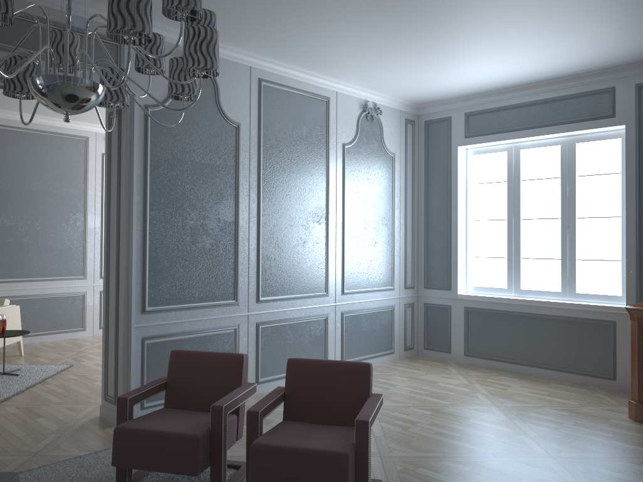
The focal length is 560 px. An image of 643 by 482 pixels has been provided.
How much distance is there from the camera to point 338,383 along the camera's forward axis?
9.29 feet

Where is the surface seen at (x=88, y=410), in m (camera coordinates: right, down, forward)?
(-1.71, 1.31, 4.07)

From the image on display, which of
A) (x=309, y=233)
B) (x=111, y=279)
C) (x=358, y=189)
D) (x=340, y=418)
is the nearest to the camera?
(x=340, y=418)

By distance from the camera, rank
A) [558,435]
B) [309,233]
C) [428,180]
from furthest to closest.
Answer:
[428,180] > [309,233] > [558,435]

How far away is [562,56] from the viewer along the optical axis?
14.7 feet

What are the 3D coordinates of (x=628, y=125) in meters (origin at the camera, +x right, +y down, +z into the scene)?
(2.59, -0.89, 4.70)

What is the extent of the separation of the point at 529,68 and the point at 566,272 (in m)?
1.90

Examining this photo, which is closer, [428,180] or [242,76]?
[242,76]

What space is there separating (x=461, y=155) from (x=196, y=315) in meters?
3.30

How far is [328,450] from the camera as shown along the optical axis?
235 centimetres

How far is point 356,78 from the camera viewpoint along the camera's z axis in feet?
16.7

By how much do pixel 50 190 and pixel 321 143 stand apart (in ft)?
12.5

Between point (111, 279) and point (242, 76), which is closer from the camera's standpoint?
point (111, 279)

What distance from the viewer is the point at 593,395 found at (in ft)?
15.0

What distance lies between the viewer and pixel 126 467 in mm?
2594

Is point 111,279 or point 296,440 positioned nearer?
point 296,440

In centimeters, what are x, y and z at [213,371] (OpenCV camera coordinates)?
(-59, 76, 304)

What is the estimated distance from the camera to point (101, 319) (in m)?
7.30

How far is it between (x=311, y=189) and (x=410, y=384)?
1.93 m

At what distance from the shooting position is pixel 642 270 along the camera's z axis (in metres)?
4.61

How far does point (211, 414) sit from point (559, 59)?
3861 mm

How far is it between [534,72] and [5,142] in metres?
5.81

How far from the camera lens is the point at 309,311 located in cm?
496
